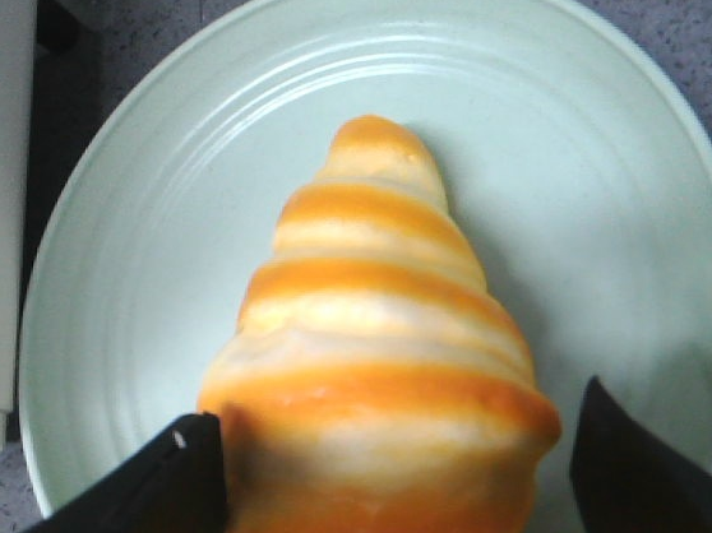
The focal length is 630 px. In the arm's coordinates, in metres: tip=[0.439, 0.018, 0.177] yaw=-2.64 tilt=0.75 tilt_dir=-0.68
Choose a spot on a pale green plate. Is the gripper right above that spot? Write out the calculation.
Pale green plate: pixel (592, 199)
Spot straight below the gripper: (398, 456)
Gap right in the picture ≈ 0.039 m
Gap up in the picture ≈ 0.067 m
Picture right, in the arm's axes = (cos(yaw), sin(yaw)) = (cos(-2.64), sin(-2.64)) = (-0.877, -0.481)
Picture up, in the arm's axes = (-sin(yaw), cos(yaw)) = (0.481, -0.877)
Move = gap right * picture right + gap up * picture up = 0.039 * (-0.877, -0.481) + 0.067 * (0.481, -0.877) = (-0.002, -0.078) m
Goal = tip + move = (0.439, 0.018) + (-0.002, -0.078) = (0.437, -0.060) m
Length of the move = sqrt((-0.002)^2 + (-0.078)^2) = 0.078 m
Lined up (within 0.02 m)? 0.078 >= 0.02, so no
